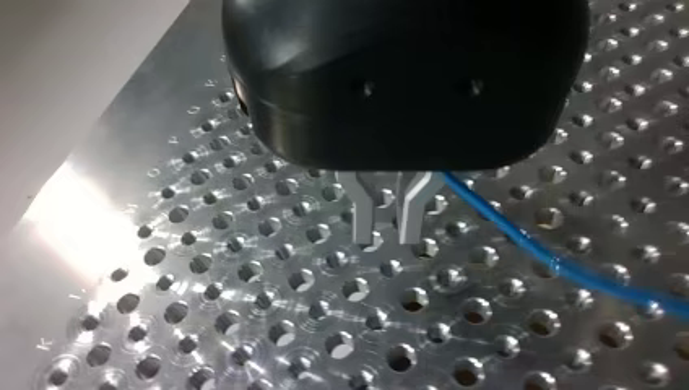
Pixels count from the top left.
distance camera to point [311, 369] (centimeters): 15.5
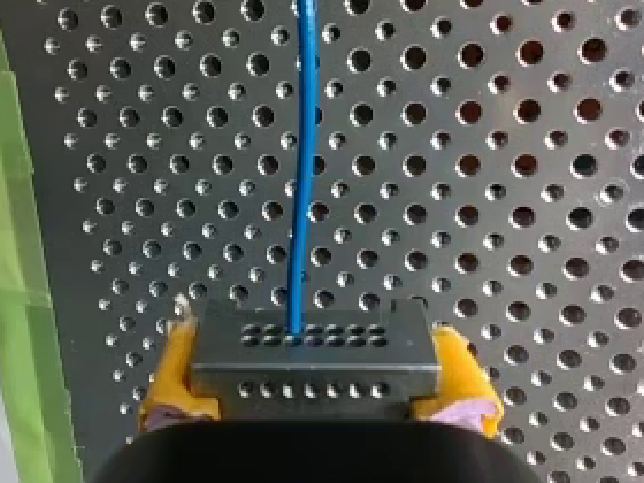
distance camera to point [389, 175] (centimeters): 27.3
